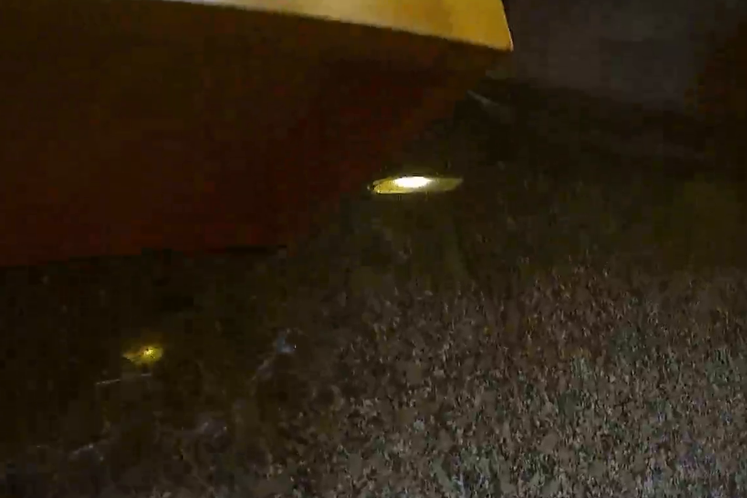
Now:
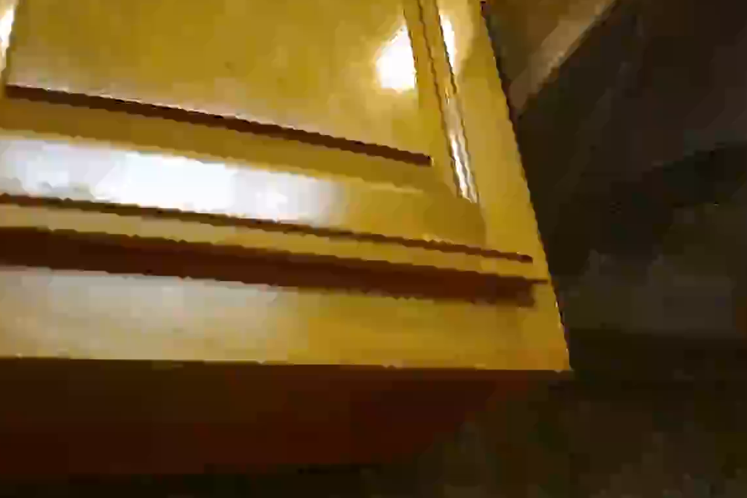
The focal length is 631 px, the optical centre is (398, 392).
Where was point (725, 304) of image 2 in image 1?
[675, 65]
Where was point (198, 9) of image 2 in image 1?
out of view
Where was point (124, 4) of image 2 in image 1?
out of view
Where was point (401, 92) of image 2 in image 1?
out of view
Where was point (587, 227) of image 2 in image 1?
out of view
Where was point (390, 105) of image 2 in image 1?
out of view
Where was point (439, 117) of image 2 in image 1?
out of view
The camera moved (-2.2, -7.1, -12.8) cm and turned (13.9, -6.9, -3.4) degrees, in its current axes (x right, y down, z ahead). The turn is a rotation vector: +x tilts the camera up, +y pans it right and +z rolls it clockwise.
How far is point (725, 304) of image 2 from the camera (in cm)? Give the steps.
Same point in image 1: (675, 65)
Lens distortion: too large to triangulate
Estimated depth ≈ 89.7 cm
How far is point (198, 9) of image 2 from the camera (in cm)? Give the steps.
Same point in image 1: out of view, so can't triangulate
Estimated depth ≈ 36.5 cm
